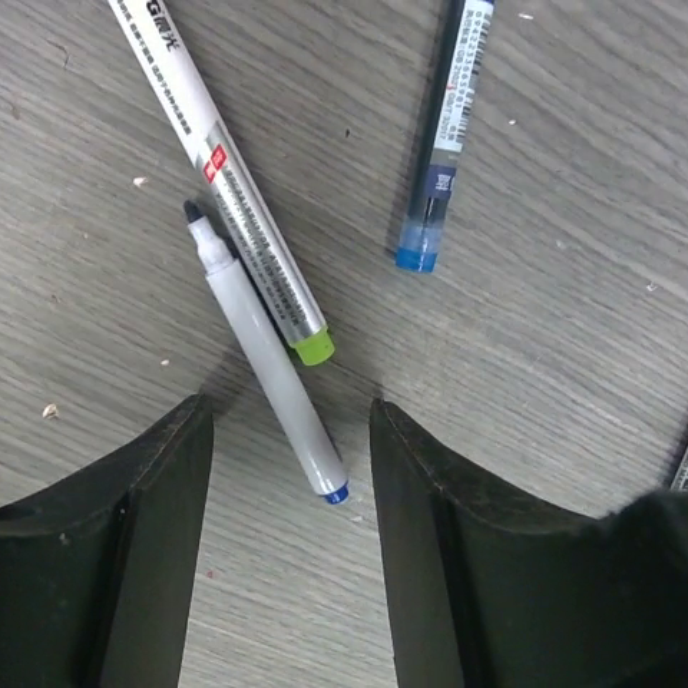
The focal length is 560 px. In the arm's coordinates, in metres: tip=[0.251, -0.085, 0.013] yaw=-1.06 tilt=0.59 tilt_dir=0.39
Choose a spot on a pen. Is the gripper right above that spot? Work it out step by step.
Pen: at (463, 36)
Where the gripper would land: (288, 410)
Gap right in the picture: about 0.035 m
Gap up in the picture: about 0.088 m
Picture right, in the arm's axes = (cos(yaw), sin(yaw)) = (cos(-1.06), sin(-1.06)) = (0.489, -0.872)
Picture up, in the arm's axes = (-sin(yaw), cos(yaw)) = (0.872, 0.489)
Move = gap right * picture right + gap up * picture up = 0.035 * (0.489, -0.872) + 0.088 * (0.872, 0.489) = (0.094, 0.013) m
Target = tip + move = (0.251, -0.085) + (0.094, 0.013) = (0.345, -0.072) m
Length of the move = sqrt(0.094^2 + 0.013^2) = 0.095 m
Lined up (within 0.02 m)? 0.095 >= 0.02, so no
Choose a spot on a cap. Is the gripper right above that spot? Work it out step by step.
Cap: at (314, 350)
Where the gripper would land: (288, 410)
Gap right in the picture: about 0.006 m
Gap up in the picture: about 0.019 m
Picture right, in the arm's axes = (cos(yaw), sin(yaw)) = (cos(-1.06), sin(-1.06)) = (0.489, -0.872)
Picture up, in the arm's axes = (-sin(yaw), cos(yaw)) = (0.872, 0.489)
Move = gap right * picture right + gap up * picture up = 0.006 * (0.489, -0.872) + 0.019 * (0.872, 0.489) = (0.020, 0.004) m
Target = tip + move = (0.251, -0.085) + (0.020, 0.004) = (0.271, -0.081) m
Length of the move = sqrt(0.020^2 + 0.004^2) = 0.02040 m
Lined up (within 0.02 m)? 0.02040 >= 0.02, so no
